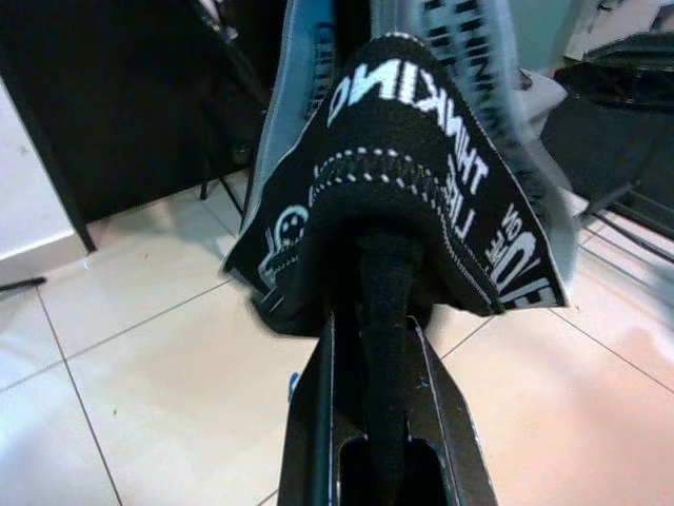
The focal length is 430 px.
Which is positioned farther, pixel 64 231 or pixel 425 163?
pixel 64 231

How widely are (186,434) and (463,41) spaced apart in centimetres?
95.2

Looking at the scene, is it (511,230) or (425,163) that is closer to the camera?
(425,163)

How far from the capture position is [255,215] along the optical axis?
135mm

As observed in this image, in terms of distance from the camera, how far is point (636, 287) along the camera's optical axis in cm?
129.3

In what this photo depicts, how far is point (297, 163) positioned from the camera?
115 millimetres

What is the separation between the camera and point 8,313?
1033 mm

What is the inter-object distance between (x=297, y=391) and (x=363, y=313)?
18 mm

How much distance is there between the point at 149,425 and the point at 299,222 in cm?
93.9

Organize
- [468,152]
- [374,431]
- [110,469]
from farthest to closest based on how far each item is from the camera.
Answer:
[110,469], [468,152], [374,431]

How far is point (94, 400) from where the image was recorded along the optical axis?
0.914 metres

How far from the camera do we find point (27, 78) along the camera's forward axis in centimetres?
96.1

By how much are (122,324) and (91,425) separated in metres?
0.244

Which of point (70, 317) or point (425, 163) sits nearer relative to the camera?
point (425, 163)

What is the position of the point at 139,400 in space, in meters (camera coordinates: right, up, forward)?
(-0.437, -0.322, 0.923)

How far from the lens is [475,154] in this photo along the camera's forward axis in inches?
4.04

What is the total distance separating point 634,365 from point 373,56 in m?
1.300

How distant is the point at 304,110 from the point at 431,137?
7.5cm

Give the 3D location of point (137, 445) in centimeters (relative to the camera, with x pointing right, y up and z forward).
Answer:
(-41.3, -39.3, 86.2)

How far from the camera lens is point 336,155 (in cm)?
7.5

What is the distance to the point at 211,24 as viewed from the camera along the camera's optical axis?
0.768 m

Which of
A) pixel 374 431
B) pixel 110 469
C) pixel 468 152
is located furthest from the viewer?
pixel 110 469

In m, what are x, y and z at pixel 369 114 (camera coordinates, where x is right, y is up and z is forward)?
(0.005, 0.024, 0.077)
